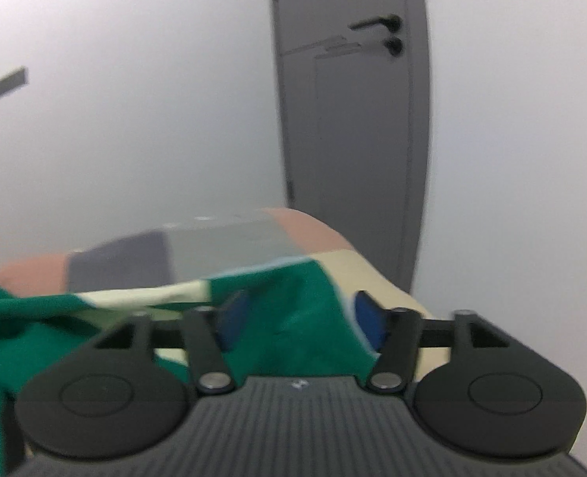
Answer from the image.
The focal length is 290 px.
Input: Okay, point (477, 235) versus point (520, 384): which one's closer to the camera?
Output: Point (520, 384).
Input: How far would I have to move to get from point (520, 384) to point (209, 366) in a straight line, in metres? A rough figure will do.
Output: 0.07 meters or so.
Input: In this picture, how far from the camera is point (351, 214), in metres? A rough figure will do.
Output: That's 1.06 meters.
Input: What's the range from the camera to point (273, 226), in metres? A rough figure will do.
Output: Depth: 0.40 meters.
Input: From where this photo was taken, how far away is point (307, 85), in metres? A rough figure will do.
Output: Approximately 1.09 meters.
